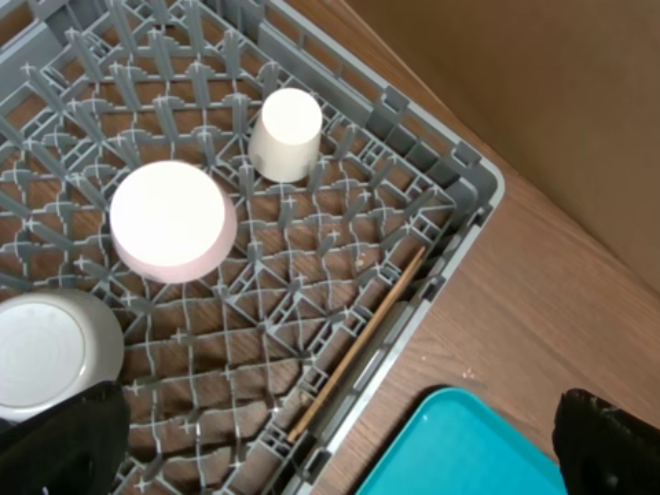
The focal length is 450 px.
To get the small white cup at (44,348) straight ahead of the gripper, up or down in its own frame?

Down.

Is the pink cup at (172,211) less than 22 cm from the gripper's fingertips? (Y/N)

N.

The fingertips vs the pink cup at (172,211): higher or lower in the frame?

Lower.

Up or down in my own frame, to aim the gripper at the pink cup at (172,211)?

Down.

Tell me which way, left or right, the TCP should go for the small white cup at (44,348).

left

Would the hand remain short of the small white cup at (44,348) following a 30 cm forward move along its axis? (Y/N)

N.

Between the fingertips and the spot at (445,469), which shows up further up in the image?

The fingertips.

